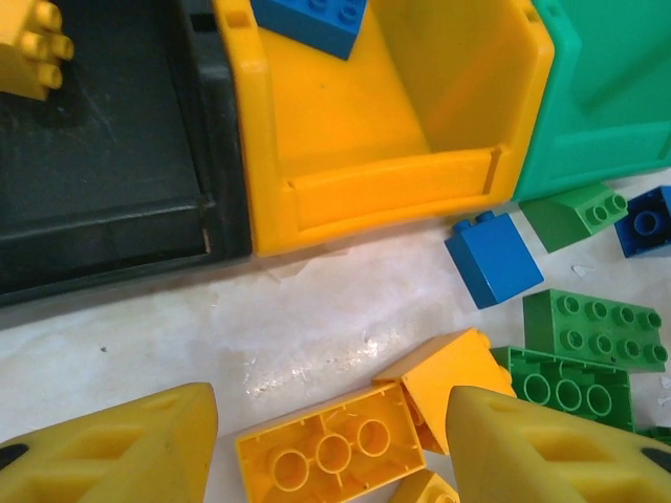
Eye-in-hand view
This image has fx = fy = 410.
Operator: Does hugging the left side of the frame give more or less clearance from the blue brick at (493, 257) than hugging the right side? Return JSON.
Robot: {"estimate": "more"}
Operator: Rotating the picture 90 degrees counterclockwise, which would sit farther left, the blue lego at (309, 21) or the blue brick at (493, 257)? Return JSON.
Robot: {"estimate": "the blue lego"}
Operator: Someone meant to say 'the left one' of the blue brick at (493, 257) and the upside-down yellow lego at (316, 461), as the camera sees them, but said 'the right one' by mistake. Which did they intend, the upside-down yellow lego at (316, 461) or the blue brick at (493, 257)? Return JSON.
Robot: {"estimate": "the upside-down yellow lego"}
Operator: In a y-up frame laid over the photo, is the y component of the offset vector from the upside-down yellow lego at (316, 461) toward the blue lego at (309, 21) positive or negative? Return JSON.
Robot: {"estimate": "positive"}
